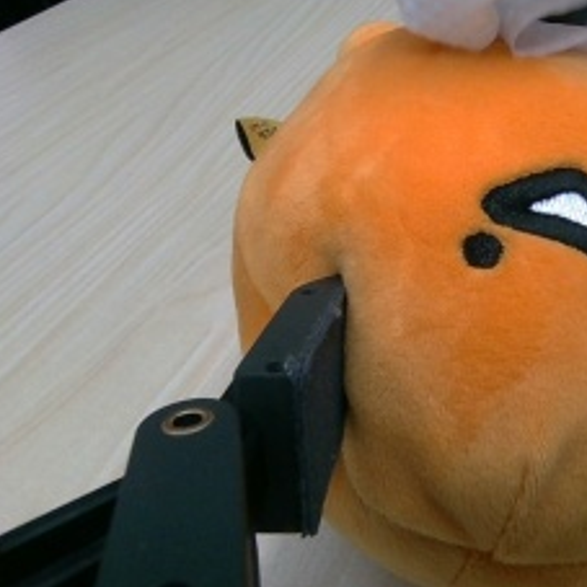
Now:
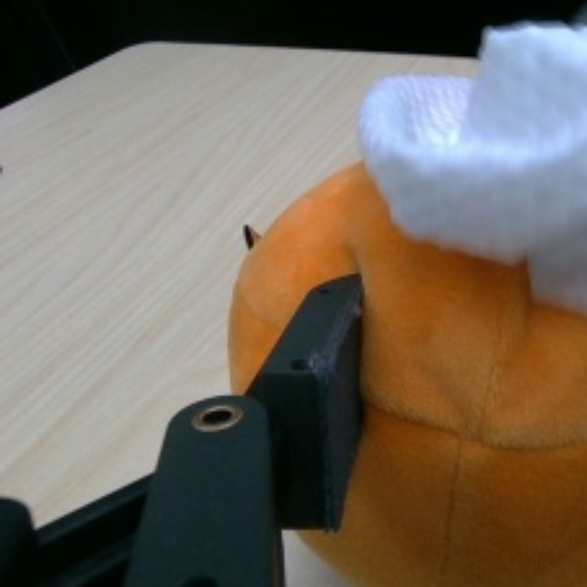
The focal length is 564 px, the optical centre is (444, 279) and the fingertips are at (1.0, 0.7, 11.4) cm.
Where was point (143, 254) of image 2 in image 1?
[124, 182]
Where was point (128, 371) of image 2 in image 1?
[108, 296]
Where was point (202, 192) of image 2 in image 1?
[186, 119]
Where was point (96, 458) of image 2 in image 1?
[76, 384]
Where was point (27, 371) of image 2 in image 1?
[2, 299]
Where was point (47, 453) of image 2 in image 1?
[24, 380]
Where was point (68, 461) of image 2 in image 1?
[46, 387]
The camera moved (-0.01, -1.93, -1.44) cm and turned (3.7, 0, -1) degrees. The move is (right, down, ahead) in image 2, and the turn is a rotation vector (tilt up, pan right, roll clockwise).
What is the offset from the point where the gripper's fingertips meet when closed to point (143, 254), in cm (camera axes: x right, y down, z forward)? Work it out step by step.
Match in image 1: (124, 182)
Lens distortion: small
Without the rotation = (124, 182) rotated by (-3.7, 0, 1) degrees = (128, 214)
Parallax in y = 214 - 254 = -40 px
Pixels from centre = 214 - 279 = -65 px
Depth = (focal length · move down - pixels from centre · move ahead) / parallax = (564 · (-1.93) - (-65) · (-1.44)) / (-40) = (-1088.52 - 93.6) / (-40) = -1182.12 / (-40) = 29.6 cm
Right of the camera ≈ -16.0 cm
Down from the camera ≈ -1.3 cm
From the fingertips = (right, down, depth) - fingertips = (-16.0, -1.3, 29.6) - (1.0, 0.7, 11.4) = (-17.0, -2.0, 18.2) cm
Between the fingers? no
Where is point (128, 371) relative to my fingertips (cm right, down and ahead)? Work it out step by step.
Match in image 1: (108, 296)
Lens distortion: small
Without the rotation = (108, 296) rotated by (-3.7, 0, 1) degrees = (106, 327)
Parallax in y = 327 - 371 = -44 px
Pixels from centre = 327 - 279 = 48 px
Depth = (focal length · move down - pixels from centre · move ahead) / parallax = (564 · (-1.93) - 48 · (-1.44)) / (-44) = (-1088.52 - (-69.12)) / (-44) = -1019.4 / (-44) = 23.2 cm
Right of the camera ≈ -13.2 cm
Down from the camera ≈ 3.8 cm
From the fingertips = (right, down, depth) - fingertips = (-13.2, 3.8, 23.2) - (1.0, 0.7, 11.4) = (-14.2, 3.1, 11.8) cm
Between the fingers? no
